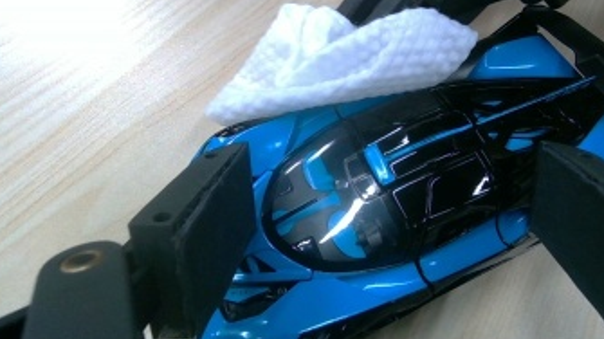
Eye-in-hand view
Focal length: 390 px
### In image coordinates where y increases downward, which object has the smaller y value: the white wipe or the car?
the white wipe

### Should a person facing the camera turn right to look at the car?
no

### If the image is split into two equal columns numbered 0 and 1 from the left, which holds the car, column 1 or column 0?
column 1

